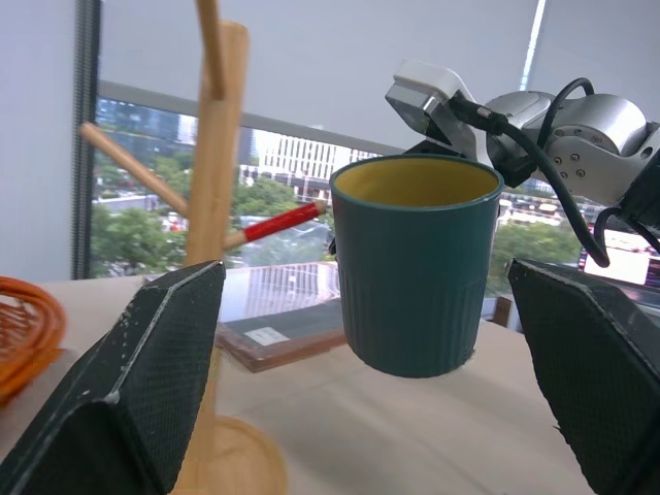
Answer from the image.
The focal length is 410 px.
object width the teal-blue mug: 6.9cm.
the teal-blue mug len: 11.2cm.
